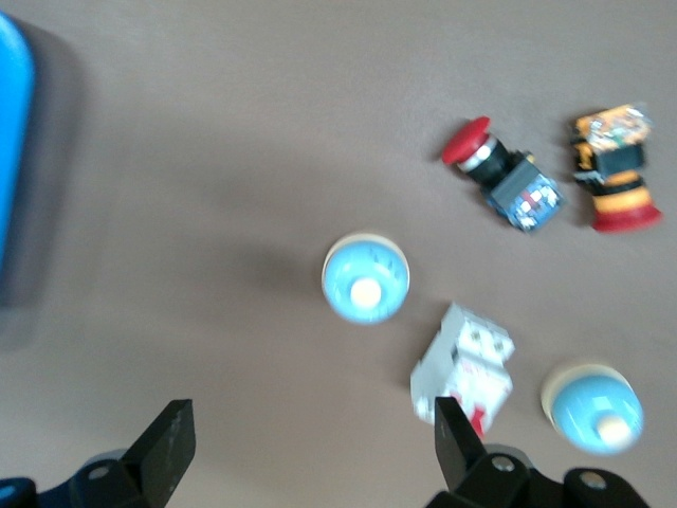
Query: Depth estimate for pixel (569, 200), please. Measure in cm. Round it. Number only.
Result: 29
Query: Camera-to-pixel (193, 155) range? Measure in cm. Round it. Number only.
Result: 30
Query: Find out if pixel (641, 80) is farther than 10 centimeters from the camera
Answer yes or no.
Result: yes
Query: Which object, pixel (620, 110) or pixel (596, 344), has more distance to the camera?
Result: pixel (596, 344)
Query: what depth is pixel (450, 77) at
Measure in cm. Round it. Number only.
Result: 27
Query: Now find how far pixel (620, 110) is from pixel (641, 80). Measure in cm. Round it. Number only.
Result: 4
Query: From the viewpoint of this shot, is pixel (658, 463) under 16 centimeters away? Answer yes or no.
Result: no
